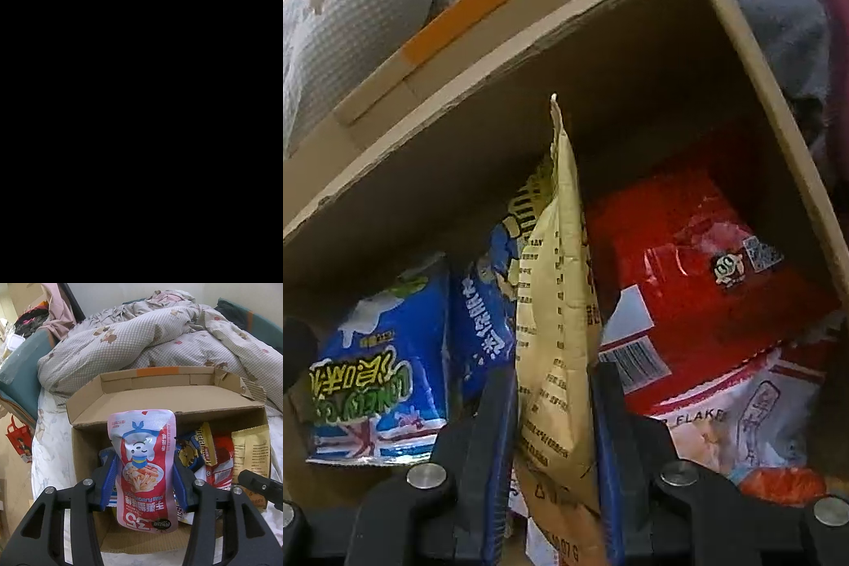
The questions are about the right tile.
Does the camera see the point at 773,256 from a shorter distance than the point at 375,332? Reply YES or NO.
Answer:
YES
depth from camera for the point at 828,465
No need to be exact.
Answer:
176 mm
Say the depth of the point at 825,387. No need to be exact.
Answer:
181 mm
